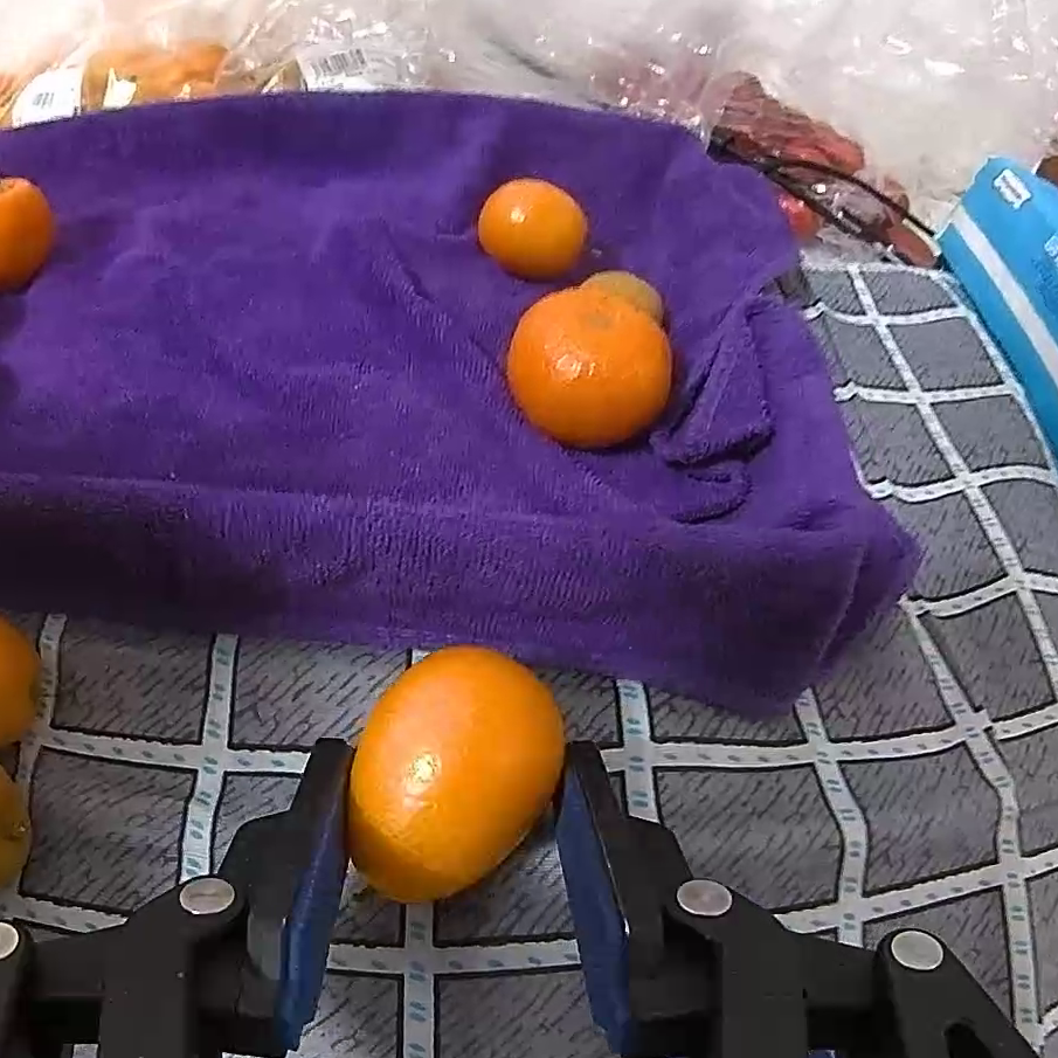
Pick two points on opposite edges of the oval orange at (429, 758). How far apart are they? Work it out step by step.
Physical span ~ 3.1 cm
Edge pixels: (375, 704), (518, 847)
Span in pixels = sqrt((518 - 375)**2 + (847 - 704)**2) = 202 px
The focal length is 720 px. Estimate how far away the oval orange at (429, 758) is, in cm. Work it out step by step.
Distance = focal length * physical span / span in pixels = 720 * 3.1 / 202 = 11.0 cm
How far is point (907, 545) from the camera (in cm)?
15.1
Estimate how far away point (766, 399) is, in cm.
15.5
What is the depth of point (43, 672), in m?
0.140
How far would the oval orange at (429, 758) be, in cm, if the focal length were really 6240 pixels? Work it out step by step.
Distance = focal length * physical span / span in pixels = 6240 * 3.1 / 202 = 95.8 cm
